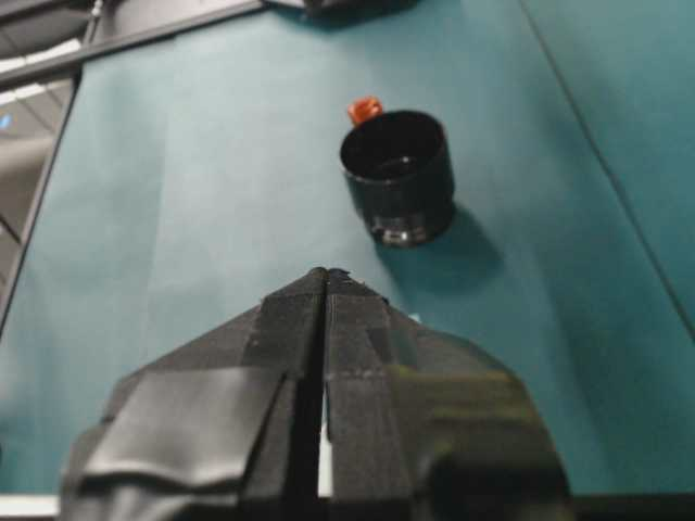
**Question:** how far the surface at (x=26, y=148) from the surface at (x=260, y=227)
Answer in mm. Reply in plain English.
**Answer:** The direct distance between the surface at (x=26, y=148) and the surface at (x=260, y=227) works out to 382 millimetres.

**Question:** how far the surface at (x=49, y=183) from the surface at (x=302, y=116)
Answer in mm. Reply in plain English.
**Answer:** The direct distance between the surface at (x=49, y=183) and the surface at (x=302, y=116) works out to 250 millimetres.

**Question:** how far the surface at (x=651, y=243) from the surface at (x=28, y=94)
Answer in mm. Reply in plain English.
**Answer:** The direct distance between the surface at (x=651, y=243) and the surface at (x=28, y=94) works out to 722 millimetres.

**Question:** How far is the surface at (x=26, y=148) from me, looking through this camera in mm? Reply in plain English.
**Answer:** The camera sees the surface at (x=26, y=148) at a depth of 745 millimetres.

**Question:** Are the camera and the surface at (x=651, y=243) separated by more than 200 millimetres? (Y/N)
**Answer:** Y.

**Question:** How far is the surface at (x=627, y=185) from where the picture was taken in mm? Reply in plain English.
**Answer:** The distance between the lens and the surface at (x=627, y=185) is 463 millimetres.

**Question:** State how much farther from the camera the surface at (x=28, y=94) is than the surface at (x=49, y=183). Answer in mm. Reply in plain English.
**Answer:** Seen from the camera, the surface at (x=28, y=94) lies further off than the surface at (x=49, y=183) by about 167 millimetres.

